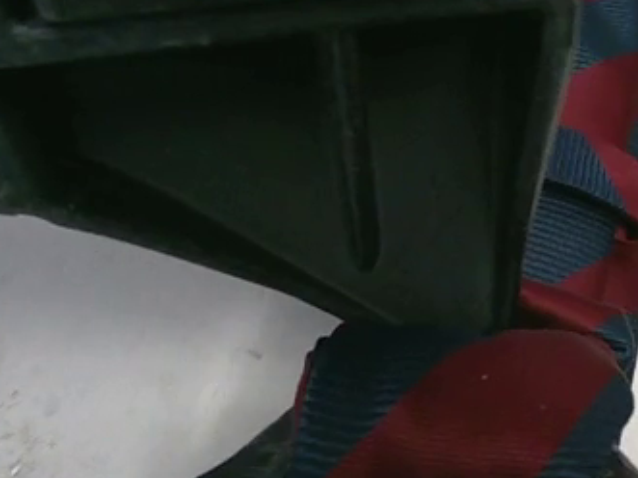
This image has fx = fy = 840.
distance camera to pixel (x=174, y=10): 3 in
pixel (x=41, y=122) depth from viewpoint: 4 in
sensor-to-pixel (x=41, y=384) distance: 6 in
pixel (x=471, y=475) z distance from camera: 4 in
